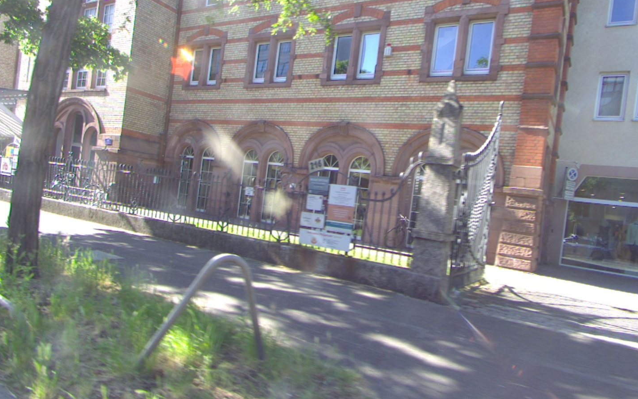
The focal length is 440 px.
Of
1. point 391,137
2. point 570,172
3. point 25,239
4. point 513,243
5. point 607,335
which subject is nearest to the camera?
point 25,239

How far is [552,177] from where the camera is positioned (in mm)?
14388

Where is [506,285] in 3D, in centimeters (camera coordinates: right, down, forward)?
(382, 168, 884)

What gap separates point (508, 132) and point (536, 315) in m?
6.66

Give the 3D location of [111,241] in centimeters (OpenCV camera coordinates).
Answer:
(-403, 79, 861)

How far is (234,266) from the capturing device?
294 inches

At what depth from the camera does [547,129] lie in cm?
1094

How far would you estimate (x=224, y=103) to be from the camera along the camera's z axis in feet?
56.5

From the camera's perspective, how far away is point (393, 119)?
13.4 metres

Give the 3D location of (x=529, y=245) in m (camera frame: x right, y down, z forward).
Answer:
(5.26, 1.12, 10.88)

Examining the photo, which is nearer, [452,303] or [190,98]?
[452,303]

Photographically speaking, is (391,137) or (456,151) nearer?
(456,151)

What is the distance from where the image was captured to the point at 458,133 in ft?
20.9

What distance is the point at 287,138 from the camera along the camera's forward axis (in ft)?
50.6

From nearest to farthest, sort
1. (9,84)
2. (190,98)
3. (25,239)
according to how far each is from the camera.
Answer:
1. (25,239)
2. (190,98)
3. (9,84)

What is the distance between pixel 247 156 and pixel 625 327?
13374 millimetres

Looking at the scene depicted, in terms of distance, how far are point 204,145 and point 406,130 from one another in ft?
28.3

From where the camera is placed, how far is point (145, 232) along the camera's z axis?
32.3ft

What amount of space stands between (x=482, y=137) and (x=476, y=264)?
495cm

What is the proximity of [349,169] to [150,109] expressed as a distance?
29.8 feet

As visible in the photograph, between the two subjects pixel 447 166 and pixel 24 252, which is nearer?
pixel 24 252

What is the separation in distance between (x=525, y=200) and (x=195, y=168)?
41.0 ft

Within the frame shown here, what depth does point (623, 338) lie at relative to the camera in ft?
17.5
